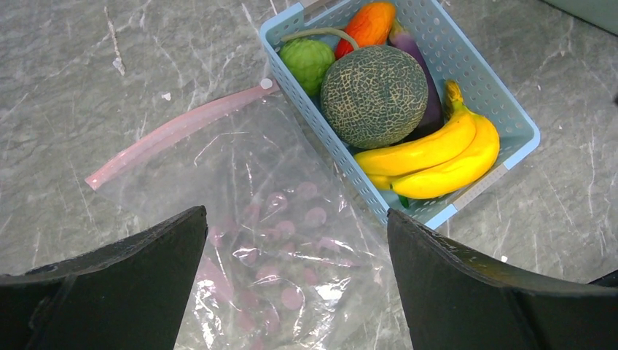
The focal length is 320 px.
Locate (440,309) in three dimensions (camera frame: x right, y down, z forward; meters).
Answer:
(0.038, 0.038, 0.089)

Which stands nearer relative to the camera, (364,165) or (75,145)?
(364,165)

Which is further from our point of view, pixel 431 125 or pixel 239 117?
pixel 239 117

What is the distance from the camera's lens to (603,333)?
44mm

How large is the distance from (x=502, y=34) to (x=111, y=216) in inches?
24.11

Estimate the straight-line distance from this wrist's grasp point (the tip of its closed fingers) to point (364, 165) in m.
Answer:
0.235

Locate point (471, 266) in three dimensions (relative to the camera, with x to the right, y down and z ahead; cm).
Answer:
(4.2, 2.3, 8.1)

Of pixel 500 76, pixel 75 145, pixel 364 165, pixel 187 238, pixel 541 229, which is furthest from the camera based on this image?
pixel 500 76

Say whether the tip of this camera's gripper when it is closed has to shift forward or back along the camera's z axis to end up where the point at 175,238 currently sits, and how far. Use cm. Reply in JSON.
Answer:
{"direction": "back", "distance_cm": 3.5}

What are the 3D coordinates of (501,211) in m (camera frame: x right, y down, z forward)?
(0.269, 0.047, 0.434)

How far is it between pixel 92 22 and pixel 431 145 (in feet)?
1.544

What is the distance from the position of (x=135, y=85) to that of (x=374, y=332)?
1.468ft

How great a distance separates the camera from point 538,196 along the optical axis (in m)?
0.442

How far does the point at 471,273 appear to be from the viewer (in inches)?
2.92

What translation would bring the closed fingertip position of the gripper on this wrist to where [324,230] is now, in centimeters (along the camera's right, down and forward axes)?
(2.7, 5.1, 25.9)

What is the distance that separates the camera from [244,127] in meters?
0.420

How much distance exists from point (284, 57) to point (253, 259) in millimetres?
251

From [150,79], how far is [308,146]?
23.1 cm

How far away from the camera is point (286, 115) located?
1.397ft

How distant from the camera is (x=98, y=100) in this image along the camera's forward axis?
0.409 m

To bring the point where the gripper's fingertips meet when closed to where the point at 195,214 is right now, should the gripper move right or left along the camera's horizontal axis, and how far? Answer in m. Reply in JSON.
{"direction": "left", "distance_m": 0.043}

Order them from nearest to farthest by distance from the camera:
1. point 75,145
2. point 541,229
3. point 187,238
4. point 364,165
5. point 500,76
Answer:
point 187,238
point 364,165
point 75,145
point 541,229
point 500,76

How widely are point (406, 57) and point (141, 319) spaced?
0.330 meters

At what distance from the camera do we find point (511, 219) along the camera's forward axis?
43.3 centimetres

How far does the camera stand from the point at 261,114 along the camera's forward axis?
0.425 meters

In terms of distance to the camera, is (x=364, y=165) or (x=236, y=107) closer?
(x=364, y=165)

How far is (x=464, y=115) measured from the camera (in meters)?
0.363
